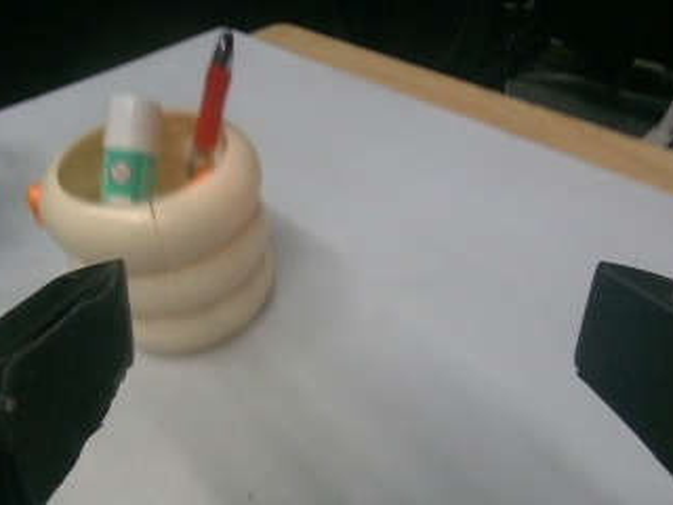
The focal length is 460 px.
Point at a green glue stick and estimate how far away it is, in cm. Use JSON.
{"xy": [131, 133], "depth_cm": 21.2}
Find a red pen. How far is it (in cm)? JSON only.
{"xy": [219, 78], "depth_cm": 20.3}
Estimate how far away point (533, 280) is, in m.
0.273
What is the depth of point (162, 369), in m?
0.243
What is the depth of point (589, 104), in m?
1.616
